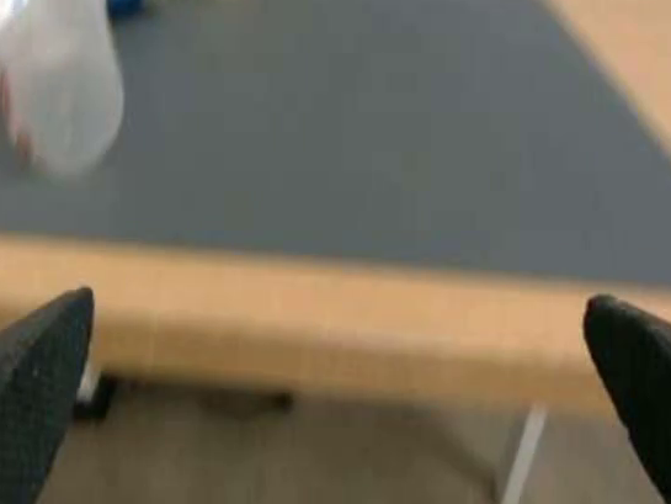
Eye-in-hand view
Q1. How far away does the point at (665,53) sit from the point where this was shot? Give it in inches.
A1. I'd estimate 18.3in.

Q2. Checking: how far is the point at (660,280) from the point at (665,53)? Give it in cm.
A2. 26.5cm or so.

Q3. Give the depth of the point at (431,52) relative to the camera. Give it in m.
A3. Its depth is about 0.440m.

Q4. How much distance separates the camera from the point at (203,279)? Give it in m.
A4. Depth: 0.236m.

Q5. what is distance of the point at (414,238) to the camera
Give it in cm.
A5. I'd say 26.7cm.

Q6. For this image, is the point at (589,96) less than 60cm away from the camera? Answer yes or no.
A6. Yes.

